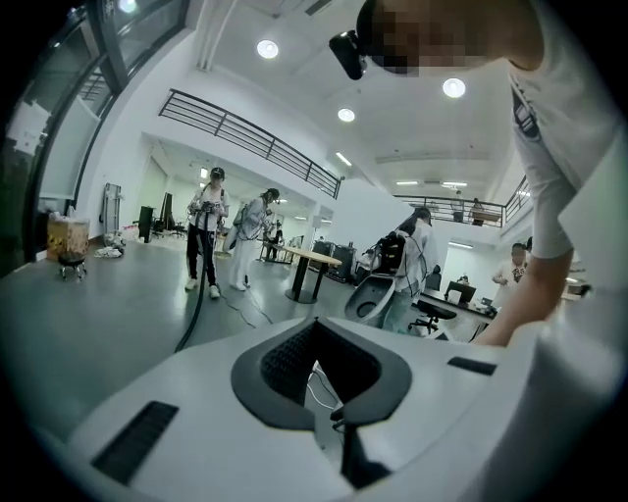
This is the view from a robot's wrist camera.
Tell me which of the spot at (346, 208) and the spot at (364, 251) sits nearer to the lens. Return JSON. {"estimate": "spot at (364, 251)"}
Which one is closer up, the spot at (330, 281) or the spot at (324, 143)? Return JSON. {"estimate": "spot at (330, 281)"}
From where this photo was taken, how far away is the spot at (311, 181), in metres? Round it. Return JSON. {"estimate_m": 5.4}
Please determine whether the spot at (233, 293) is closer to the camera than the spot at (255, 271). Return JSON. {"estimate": true}
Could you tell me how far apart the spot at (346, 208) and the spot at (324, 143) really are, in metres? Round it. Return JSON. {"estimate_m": 2.9}
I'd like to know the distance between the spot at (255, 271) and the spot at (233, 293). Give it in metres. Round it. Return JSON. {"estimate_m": 1.4}
